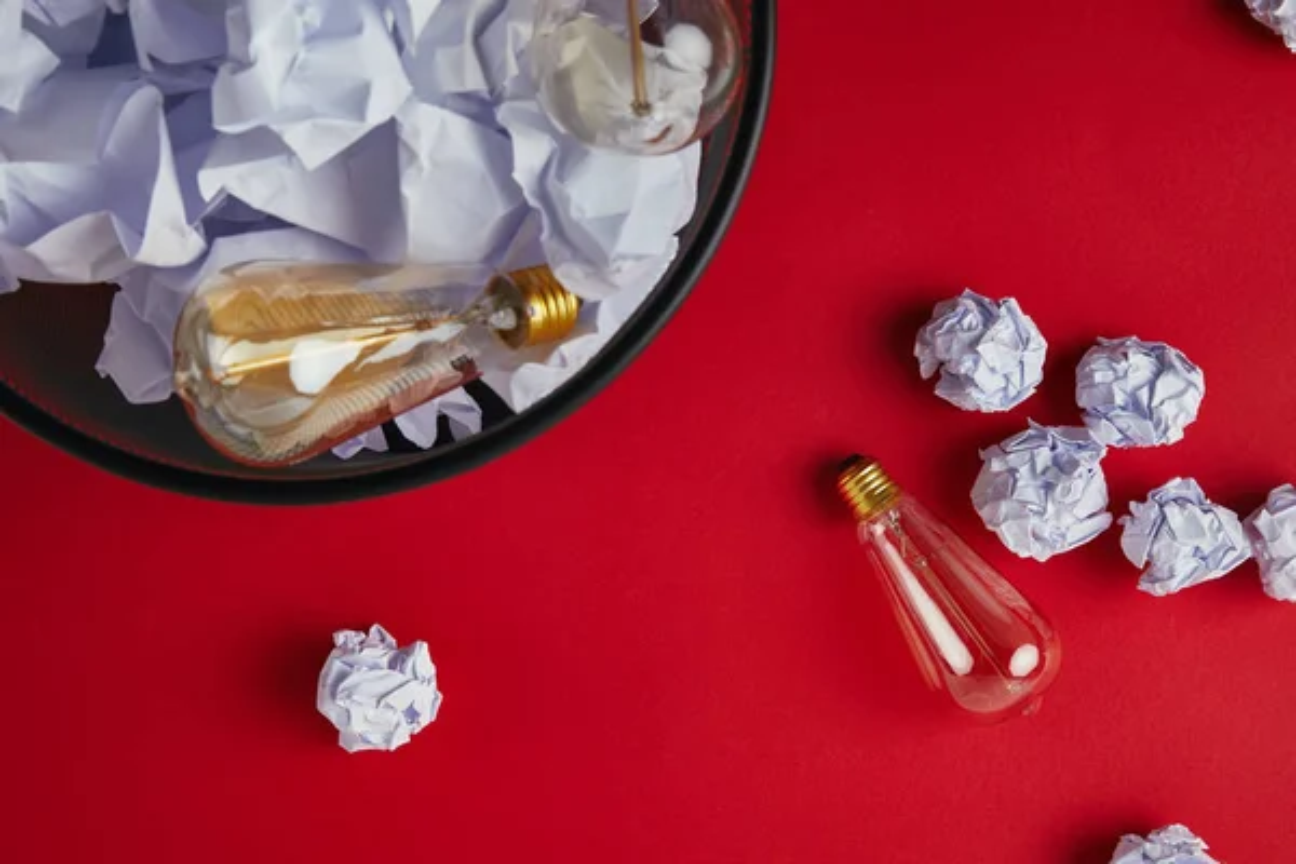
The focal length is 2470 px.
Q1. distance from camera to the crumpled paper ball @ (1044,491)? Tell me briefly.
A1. The crumpled paper ball @ (1044,491) has a depth from the camera of 1.077 m.

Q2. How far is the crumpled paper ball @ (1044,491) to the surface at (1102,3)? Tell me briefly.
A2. The estimated distance from the surface at (1102,3) to the crumpled paper ball @ (1044,491) is 0.220 m.

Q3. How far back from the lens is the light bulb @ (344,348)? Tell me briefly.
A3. Relative to the camera, the light bulb @ (344,348) sits at a depth of 0.845 m.

